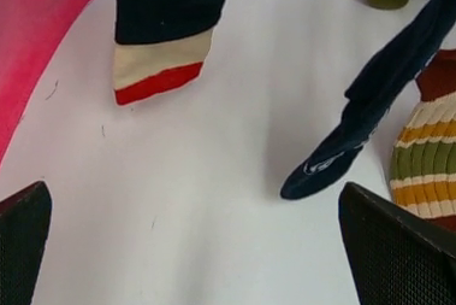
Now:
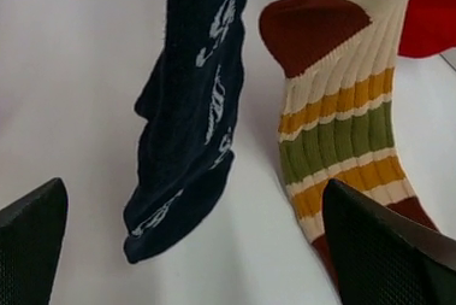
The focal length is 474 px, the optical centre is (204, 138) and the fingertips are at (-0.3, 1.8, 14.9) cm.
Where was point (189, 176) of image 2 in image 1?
[352, 145]
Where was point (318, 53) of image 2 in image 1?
[447, 90]
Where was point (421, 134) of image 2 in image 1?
out of view
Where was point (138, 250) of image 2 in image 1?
[297, 187]
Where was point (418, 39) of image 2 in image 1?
out of view
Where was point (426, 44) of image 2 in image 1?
out of view
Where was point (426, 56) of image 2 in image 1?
out of view
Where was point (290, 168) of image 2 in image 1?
[397, 168]
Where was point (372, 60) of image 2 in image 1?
out of view
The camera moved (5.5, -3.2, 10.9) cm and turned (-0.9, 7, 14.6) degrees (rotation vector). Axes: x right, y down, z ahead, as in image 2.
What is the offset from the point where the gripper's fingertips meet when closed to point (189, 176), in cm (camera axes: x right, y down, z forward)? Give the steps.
Same point in image 1: (352, 145)
Lens distortion: small
Without the rotation = (352, 145) rotated by (0.9, -7, -14.6) degrees = (287, 108)
Parallax in x = 287 - 189 = 98 px
Pixels from centre = 287 - 204 = 83 px
Depth = (focal length × move right - pixels from centre × move ahead) / parallax = (474 × 5.5 - 83 × 10.9) / 98 = (2607 - 904.7) / 98 = 1702.3 / 98 = 17.4 cm
Right of the camera = (x - centre x) × depth / focal length = (189 - 204) × 17.4 / 474 = -0.6 cm
Down from the camera = (y - centre y) × depth / focal length = (176 - 138) × 17.4 / 474 = 1.4 cm
Offset = (right, down, depth) - fingertips = (-0.6, 1.4, 17.4) - (-0.3, 1.8, 14.9) = (-0.3, -0.4, 2.5) cm
Would the fingertips close on that exact spot? no
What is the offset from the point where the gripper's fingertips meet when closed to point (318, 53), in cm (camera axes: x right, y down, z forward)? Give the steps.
Same point in image 1: (447, 90)
Lens distortion: too large to triangulate
Estimated depth ≈ 20.0 cm
Right of the camera = (x - centre x) × depth / focal length = (318 - 204) × 20.0 / 474 = 4.8 cm
Down from the camera = (y - centre y) × depth / focal length = (53 - 138) × 20.0 / 474 = -3.6 cm
Offset = (right, down, depth) - fingertips = (4.8, -3.6, 20.0) - (-0.3, 1.8, 14.9) = (5.1, -5.4, 5.1) cm
Would the fingertips close on that exact spot? no
